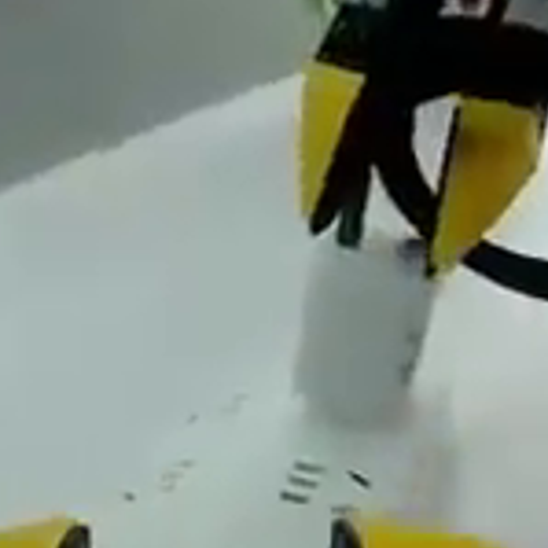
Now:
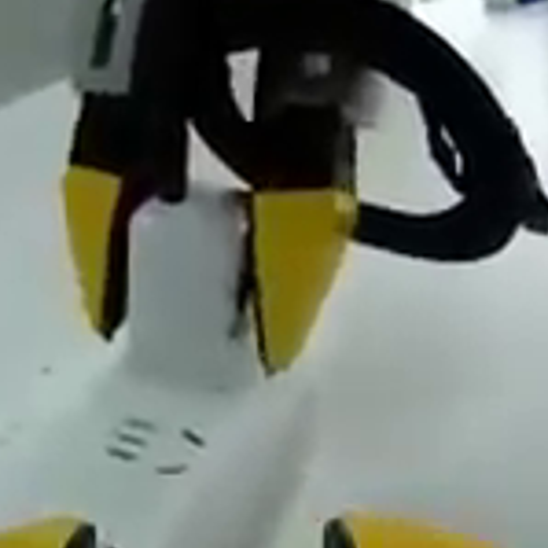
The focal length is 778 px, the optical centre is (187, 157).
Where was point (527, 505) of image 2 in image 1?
out of view
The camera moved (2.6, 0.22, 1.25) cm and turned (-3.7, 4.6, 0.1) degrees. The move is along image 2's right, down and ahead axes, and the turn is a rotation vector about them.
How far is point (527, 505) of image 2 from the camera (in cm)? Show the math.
In image 1: out of view, so can't triangulate
Estimated depth: about 16.6 cm
